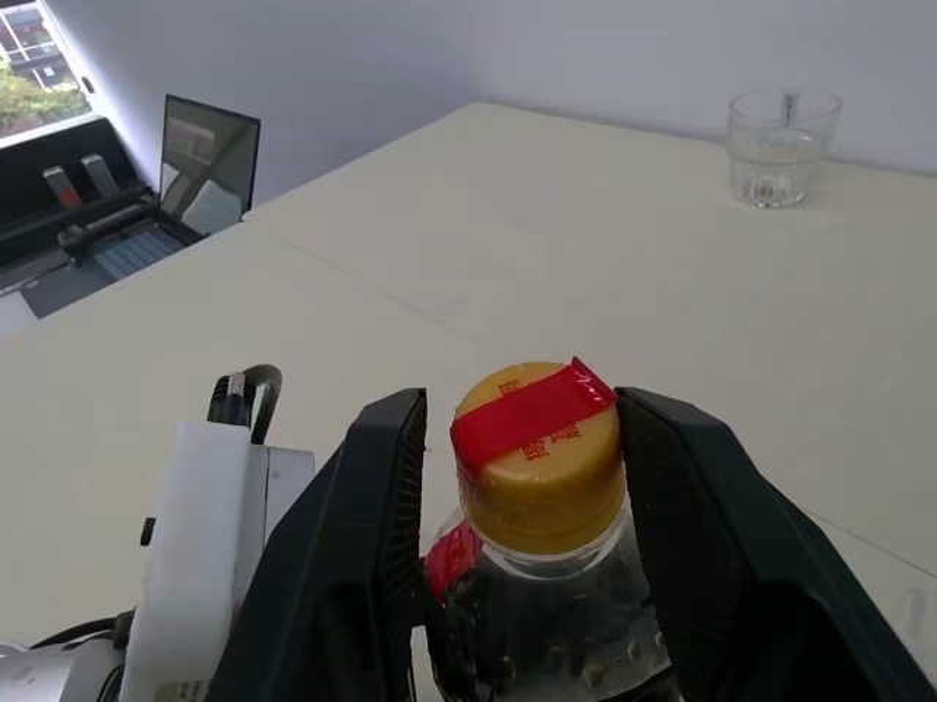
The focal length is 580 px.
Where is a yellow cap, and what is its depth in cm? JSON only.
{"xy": [548, 496], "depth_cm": 9.1}
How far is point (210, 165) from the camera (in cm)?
88.3
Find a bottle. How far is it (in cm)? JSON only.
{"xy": [542, 610], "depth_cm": 9.9}
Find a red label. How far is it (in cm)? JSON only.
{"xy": [545, 408], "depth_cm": 9.2}
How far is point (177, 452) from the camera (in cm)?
11.0
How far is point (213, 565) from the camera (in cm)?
9.7
